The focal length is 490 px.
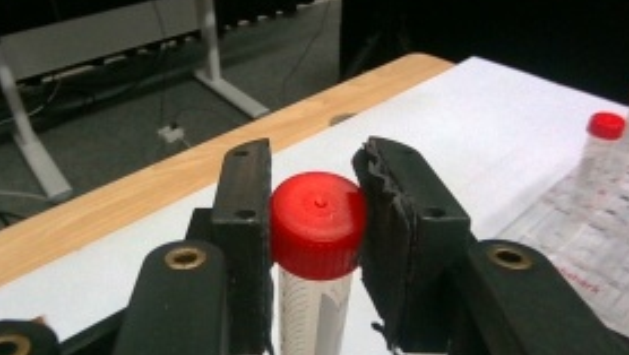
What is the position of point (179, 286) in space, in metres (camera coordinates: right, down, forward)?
(-0.018, 0.014, 0.064)

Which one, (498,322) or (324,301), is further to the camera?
(324,301)

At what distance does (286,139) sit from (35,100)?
164.4 cm

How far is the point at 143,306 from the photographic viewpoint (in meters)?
0.060

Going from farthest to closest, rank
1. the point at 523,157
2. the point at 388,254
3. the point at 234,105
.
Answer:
1. the point at 234,105
2. the point at 523,157
3. the point at 388,254

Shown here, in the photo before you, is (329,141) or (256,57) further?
(256,57)

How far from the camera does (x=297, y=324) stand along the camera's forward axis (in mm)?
104

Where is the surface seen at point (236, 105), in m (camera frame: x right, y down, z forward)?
(-0.294, -0.271, 1.816)

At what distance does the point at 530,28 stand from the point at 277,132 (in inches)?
31.93

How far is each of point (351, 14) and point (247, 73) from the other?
0.630 m

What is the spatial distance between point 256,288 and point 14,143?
1.897 m

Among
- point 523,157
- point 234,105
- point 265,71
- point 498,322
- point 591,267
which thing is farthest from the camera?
point 265,71

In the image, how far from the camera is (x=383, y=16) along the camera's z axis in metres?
1.570

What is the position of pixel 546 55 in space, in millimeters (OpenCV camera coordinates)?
(512, -272, 1129)

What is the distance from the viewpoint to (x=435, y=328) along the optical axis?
83mm

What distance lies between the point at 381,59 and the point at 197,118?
2.241ft

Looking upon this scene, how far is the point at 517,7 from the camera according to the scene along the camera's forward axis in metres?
1.162

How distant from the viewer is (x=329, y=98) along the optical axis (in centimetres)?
67.5

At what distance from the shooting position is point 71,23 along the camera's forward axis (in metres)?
1.540

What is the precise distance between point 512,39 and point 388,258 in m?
1.253

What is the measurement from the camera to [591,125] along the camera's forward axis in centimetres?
34.8

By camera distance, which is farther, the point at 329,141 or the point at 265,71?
the point at 265,71

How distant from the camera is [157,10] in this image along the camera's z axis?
171.8 cm
